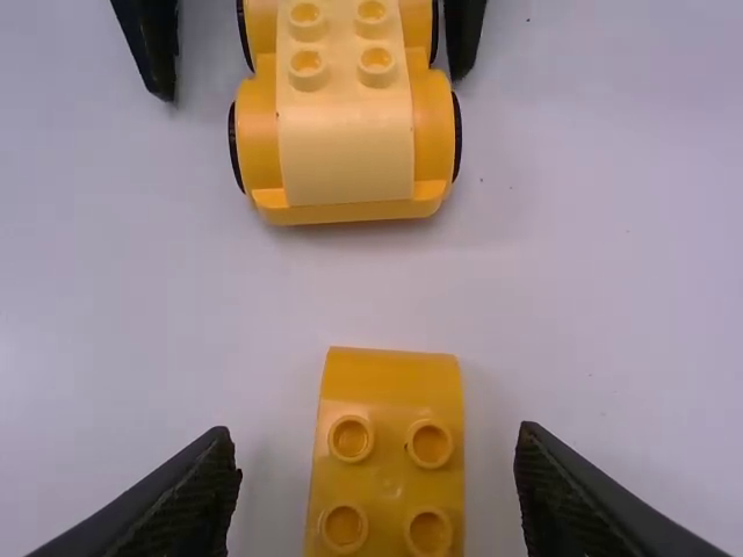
how should u move the fingers to reach the yellow block near <388, 458> (side, height, depth)
Answer:
Reaching the yellow block near <388, 458> means the fingers travel 0.1 inches right, 0.0 inches down and 0.1 inches back.
